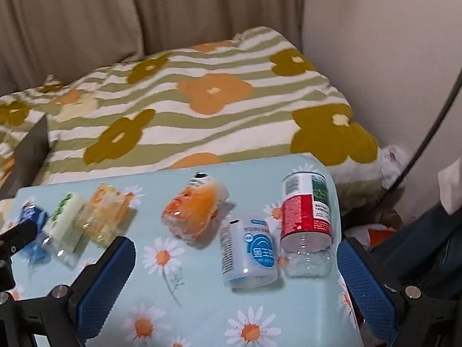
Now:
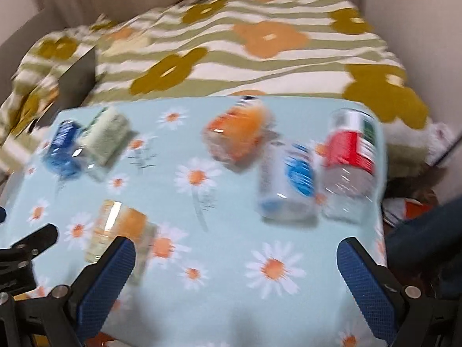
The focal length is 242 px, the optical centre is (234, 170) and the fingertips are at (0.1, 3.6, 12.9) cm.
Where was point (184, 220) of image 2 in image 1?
[159, 299]
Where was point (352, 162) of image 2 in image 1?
[307, 227]
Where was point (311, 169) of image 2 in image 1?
[269, 240]
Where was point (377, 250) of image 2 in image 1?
[342, 301]
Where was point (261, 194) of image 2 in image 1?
[226, 269]
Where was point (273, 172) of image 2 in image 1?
[235, 249]
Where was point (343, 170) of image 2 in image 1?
[300, 236]
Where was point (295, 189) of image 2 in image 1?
[257, 263]
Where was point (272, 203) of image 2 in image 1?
[238, 278]
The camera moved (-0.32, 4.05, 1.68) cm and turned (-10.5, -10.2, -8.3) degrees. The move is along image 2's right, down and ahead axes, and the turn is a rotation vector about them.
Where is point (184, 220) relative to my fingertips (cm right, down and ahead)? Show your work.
Match in image 1: (159, 299)
Lens distortion: too large to triangulate
Depth by eye ~ 29.6 cm
Right of the camera ~ -6.3 cm
Down from the camera ~ 6.2 cm
From the fingertips = (right, down, depth) - fingertips = (-6.3, 6.2, 29.6) - (0.1, 3.6, 12.9) = (-6.4, 2.6, 16.7) cm
Would closing now pinch that exact spot? no
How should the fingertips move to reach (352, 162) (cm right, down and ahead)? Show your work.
Match in image 1: (307, 227)
Lens distortion: too large to triangulate
Depth by eye ~ 23.4 cm
Right of the camera ~ 12.5 cm
Down from the camera ~ -0.9 cm
From the fingertips = (right, down, depth) - fingertips = (12.5, -0.9, 23.4) - (0.1, 3.6, 12.9) = (12.4, -4.5, 10.5) cm
Would closing now pinch that exact spot? no
